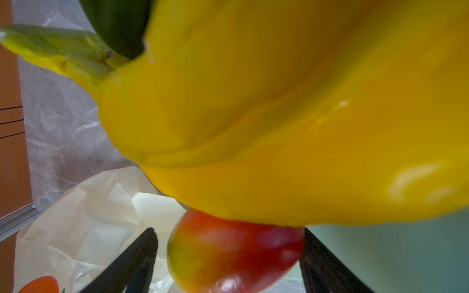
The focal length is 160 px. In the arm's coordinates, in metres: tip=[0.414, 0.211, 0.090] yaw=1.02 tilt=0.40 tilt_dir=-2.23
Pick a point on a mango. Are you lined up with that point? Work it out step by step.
Mango: pixel (233, 256)
Spot straight below the gripper: (230, 237)
Offset right in the image ≈ 0.008 m
Offset up in the image ≈ 0.013 m, ignoring height (the point only appears below the landing spot because of the viewpoint)
Image right, in the arm's axes = (cos(yaw), sin(yaw)) = (cos(1.02), sin(1.02)) = (0.523, 0.852)
Image up, in the arm's axes = (-sin(yaw), cos(yaw)) = (-0.852, 0.523)
Move = offset right · image right + offset up · image up = 0.008 · (0.523, 0.852) + 0.013 · (-0.852, 0.523) = (-0.007, 0.014) m
Goal = tip + move = (0.414, 0.211) + (-0.007, 0.014) = (0.407, 0.225) m
Length of the move = √((-0.007)² + 0.014²) = 0.016 m
Lined up (within 0.02 m)? 0.016 < 0.02, so yes
